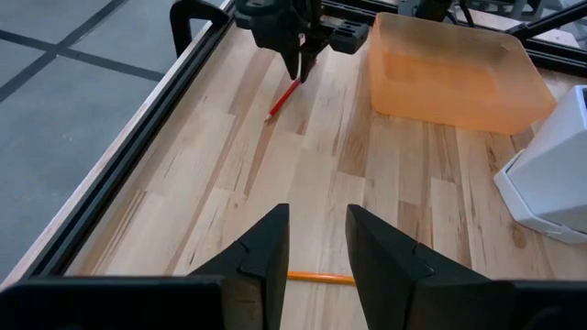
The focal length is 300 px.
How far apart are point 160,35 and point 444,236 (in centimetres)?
208.3

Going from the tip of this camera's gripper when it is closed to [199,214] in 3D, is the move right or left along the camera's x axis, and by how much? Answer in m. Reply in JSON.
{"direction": "left", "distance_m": 0.117}

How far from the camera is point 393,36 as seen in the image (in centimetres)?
52.9

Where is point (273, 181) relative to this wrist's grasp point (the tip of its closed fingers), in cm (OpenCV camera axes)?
(-3.7, -0.3, 25.7)

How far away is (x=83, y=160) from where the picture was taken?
4.305 ft

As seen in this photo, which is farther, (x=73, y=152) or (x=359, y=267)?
(x=73, y=152)

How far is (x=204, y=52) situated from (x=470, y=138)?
43.7cm

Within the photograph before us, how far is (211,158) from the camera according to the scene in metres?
0.373

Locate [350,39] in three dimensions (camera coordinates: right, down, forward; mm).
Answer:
(66, -152, 353)

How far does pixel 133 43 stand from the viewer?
1.816 m

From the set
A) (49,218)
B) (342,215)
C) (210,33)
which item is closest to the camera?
(342,215)

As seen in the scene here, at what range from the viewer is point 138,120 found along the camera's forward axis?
377mm

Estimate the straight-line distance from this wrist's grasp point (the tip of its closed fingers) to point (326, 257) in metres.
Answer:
0.225

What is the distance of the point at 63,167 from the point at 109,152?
1.227 m

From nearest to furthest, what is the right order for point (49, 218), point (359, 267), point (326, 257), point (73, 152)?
point (359, 267)
point (326, 257)
point (49, 218)
point (73, 152)

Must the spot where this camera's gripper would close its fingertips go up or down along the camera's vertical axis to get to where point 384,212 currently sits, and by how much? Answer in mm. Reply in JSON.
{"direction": "down", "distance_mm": 35}

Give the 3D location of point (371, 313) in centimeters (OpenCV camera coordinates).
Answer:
(2.1, 4.1, 8.2)

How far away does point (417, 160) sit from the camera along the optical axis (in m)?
0.414

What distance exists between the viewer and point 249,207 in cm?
34.2

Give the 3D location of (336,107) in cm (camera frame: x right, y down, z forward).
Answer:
(6.2, -9.1, 45.4)

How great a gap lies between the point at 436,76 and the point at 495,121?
0.451 ft

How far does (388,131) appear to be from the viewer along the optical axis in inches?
17.27

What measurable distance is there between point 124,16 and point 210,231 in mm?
2227

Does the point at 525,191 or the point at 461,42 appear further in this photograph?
the point at 461,42

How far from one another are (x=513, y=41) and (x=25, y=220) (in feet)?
5.290

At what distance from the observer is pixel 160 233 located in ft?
1.023

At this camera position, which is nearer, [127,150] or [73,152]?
[127,150]
